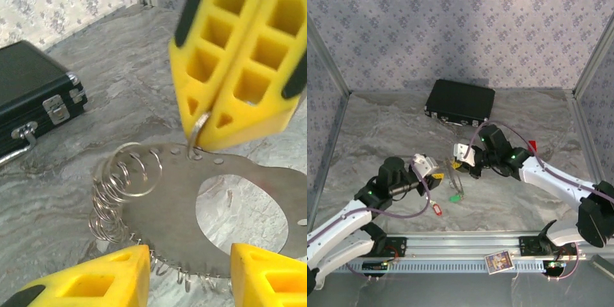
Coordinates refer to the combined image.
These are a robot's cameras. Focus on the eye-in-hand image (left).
Looking at the image, is the shut black case @ [8, 100] situated on the gripper's left or right?

Left.

From the tips of the fingers, how far forward along the approach axis is the shut black case @ [8, 100]? I need it in metres.

Approx. 0.274 m.

